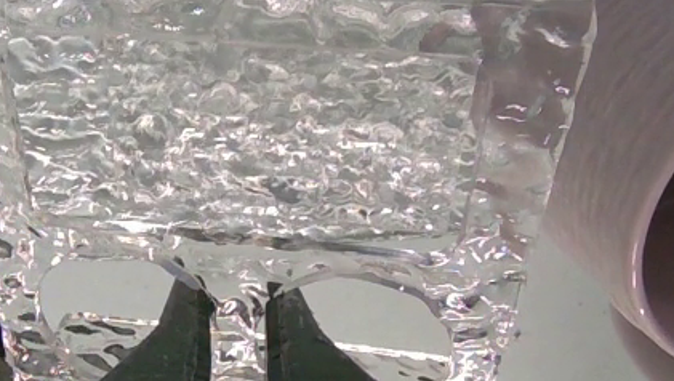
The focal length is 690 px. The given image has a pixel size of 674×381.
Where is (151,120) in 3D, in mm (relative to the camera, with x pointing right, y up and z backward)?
(-29, 11, -105)

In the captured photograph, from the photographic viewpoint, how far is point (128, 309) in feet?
0.417

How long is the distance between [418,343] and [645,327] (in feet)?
0.191

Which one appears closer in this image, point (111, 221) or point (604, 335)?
point (111, 221)

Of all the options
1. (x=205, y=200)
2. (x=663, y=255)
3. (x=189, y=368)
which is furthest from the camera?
(x=663, y=255)

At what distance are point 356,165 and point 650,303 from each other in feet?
0.293

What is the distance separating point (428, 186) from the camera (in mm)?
111

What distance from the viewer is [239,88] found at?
0.103 meters

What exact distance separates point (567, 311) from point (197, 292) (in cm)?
18.4

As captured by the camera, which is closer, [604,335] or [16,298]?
[16,298]

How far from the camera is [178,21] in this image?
9.8 centimetres

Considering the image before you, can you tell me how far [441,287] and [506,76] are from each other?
38 mm

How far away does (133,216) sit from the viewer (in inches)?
4.49

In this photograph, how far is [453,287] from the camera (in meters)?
0.120

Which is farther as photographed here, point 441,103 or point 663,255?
point 663,255

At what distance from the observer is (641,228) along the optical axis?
141mm

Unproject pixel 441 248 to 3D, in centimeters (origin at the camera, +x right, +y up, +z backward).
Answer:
(1.7, -1.0, -11.6)

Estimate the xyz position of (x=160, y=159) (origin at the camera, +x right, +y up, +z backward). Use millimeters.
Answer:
(-28, 5, -108)

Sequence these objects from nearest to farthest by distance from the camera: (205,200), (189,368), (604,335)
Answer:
(189,368)
(205,200)
(604,335)

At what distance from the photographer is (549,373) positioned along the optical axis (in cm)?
28.5

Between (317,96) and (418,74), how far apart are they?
1.5 cm

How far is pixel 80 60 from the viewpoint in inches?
3.91
